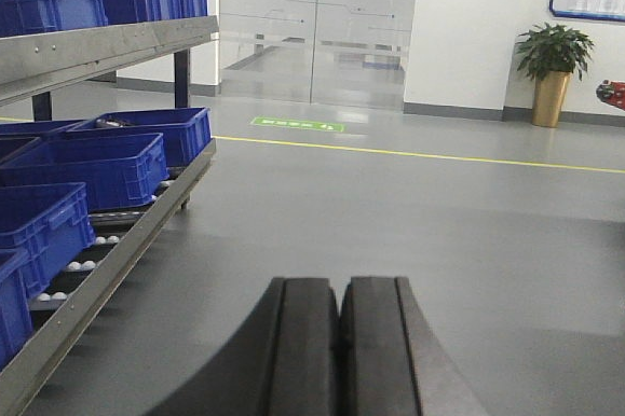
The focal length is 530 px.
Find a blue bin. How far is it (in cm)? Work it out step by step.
Pixel: (14, 326)
Opposite edges: (14, 250), (14, 355)
Size in the image = 355 − 250 = 105 px
Actual size ≈ 18.9 cm
Distance from the camera = focal length × actual size ÷ size in the image = 530 × 18.9 ÷ 105 = 95.4 cm
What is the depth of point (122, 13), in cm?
149.9
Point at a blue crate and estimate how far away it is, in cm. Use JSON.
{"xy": [41, 218], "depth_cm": 113.7}
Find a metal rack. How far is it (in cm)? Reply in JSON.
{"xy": [38, 64], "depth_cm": 91.5}
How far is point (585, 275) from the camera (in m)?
2.135
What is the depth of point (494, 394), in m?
1.452
